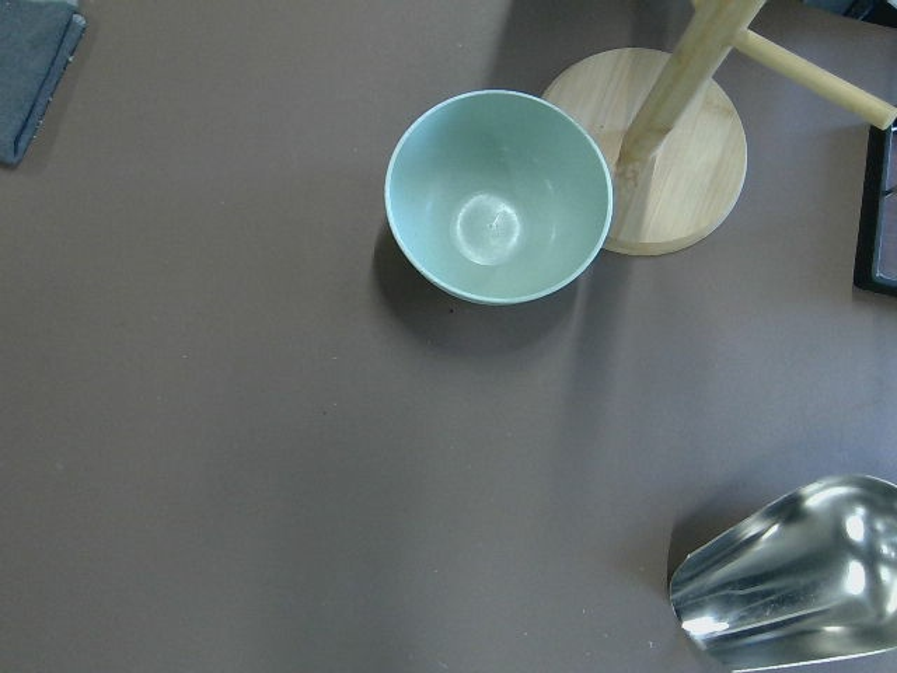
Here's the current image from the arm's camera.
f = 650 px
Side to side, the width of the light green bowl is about 133 millimeters.
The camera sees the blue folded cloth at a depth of 439 millimeters.
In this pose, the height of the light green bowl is 53 millimeters.
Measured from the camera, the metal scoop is 371 millimeters away.
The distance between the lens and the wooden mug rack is 444 millimeters.
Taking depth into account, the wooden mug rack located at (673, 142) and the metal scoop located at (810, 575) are 285 millimeters apart.
